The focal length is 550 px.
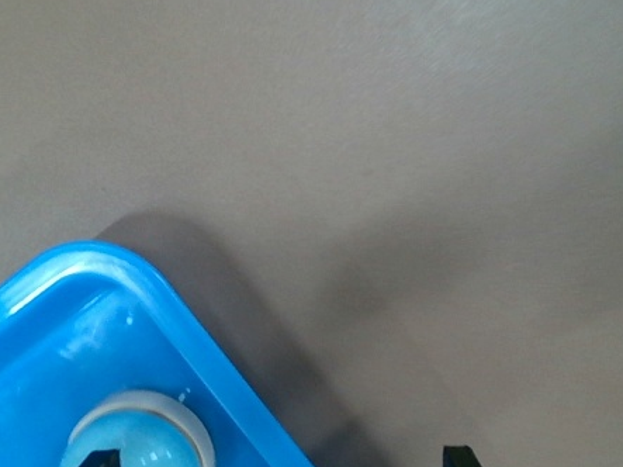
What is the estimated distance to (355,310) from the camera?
0.227m

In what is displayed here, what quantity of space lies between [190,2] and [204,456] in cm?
18.5

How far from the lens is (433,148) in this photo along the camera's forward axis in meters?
0.216

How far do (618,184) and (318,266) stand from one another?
12.3 cm

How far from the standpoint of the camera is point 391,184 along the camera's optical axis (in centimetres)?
21.9

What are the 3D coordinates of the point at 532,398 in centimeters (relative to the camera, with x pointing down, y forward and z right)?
(7.1, 22.7, 9.4)

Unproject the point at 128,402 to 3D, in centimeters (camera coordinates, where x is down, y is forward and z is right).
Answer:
(7.2, 22.7, -7.7)

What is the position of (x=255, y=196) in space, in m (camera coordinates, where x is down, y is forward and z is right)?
(-0.015, 0.224, -0.023)

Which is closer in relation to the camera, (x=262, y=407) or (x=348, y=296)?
(x=262, y=407)

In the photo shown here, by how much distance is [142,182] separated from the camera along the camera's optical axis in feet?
0.743

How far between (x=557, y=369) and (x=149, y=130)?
0.196 m

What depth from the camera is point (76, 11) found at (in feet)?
0.720

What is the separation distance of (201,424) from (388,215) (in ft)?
0.398

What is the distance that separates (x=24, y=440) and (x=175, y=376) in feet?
0.255

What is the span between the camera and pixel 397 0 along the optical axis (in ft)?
0.689

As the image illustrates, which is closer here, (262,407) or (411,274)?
(262,407)

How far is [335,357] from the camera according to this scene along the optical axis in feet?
0.758

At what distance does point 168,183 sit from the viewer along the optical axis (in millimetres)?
226

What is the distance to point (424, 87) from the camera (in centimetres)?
21.3

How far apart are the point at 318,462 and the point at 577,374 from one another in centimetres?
11.8
